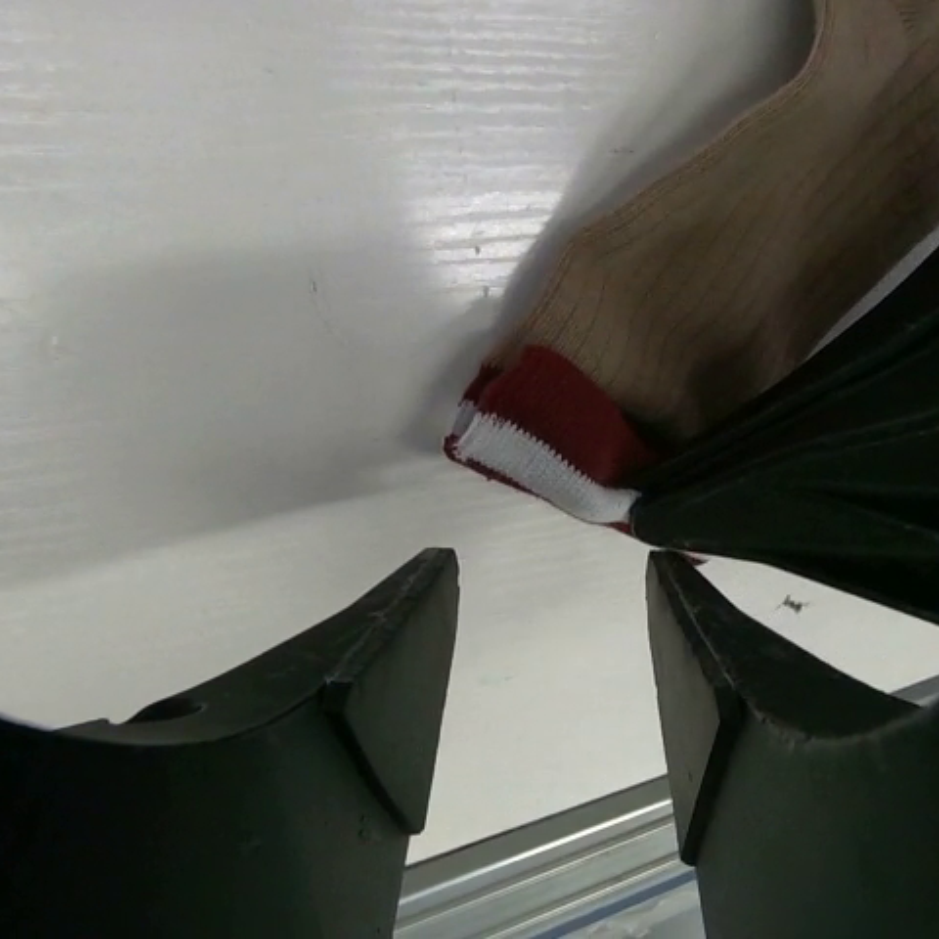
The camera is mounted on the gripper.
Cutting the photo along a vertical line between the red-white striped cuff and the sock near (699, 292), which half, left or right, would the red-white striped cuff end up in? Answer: left
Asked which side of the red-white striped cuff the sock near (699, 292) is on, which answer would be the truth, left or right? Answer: right
